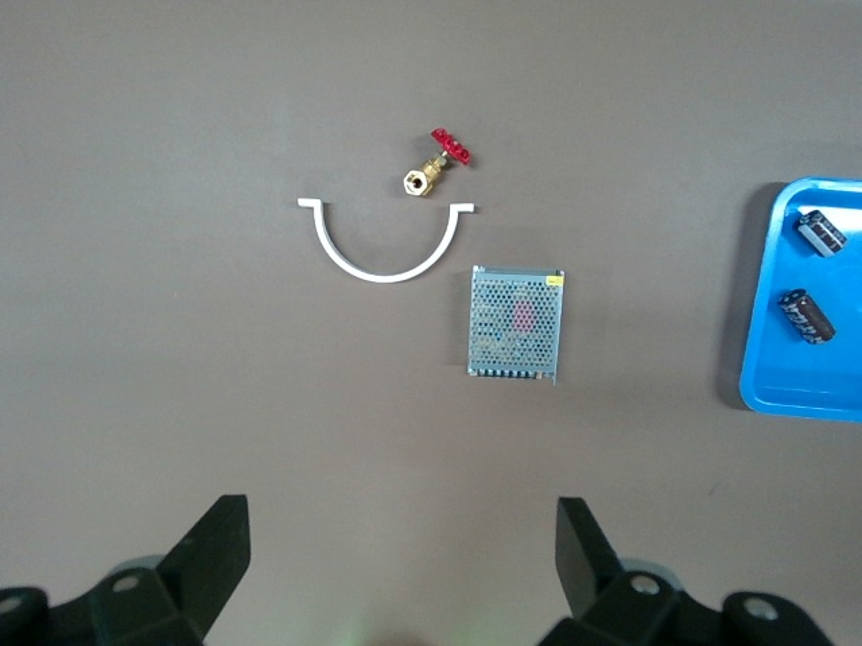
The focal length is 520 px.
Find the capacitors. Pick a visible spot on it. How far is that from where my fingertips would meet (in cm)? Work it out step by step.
Where the fingertips would meet: at (402, 525), depth ~ 16.4 cm
Capacitors: at (808, 315), depth ~ 57.6 cm
Ahead = object depth - fingertip depth = 57.6 - 16.4 = 41.2 cm
Right of the fingertips ~ 42.7 cm
Down from the fingertips ~ -7.7 cm
Distance = sqrt(ahead**2 + right**2 + down**2) = sqrt(41.2**2 + 42.7**2 + (-7.7)**2) = 59.8 cm
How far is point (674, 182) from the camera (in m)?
0.585
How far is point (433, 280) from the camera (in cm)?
61.6
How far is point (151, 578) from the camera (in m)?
0.108
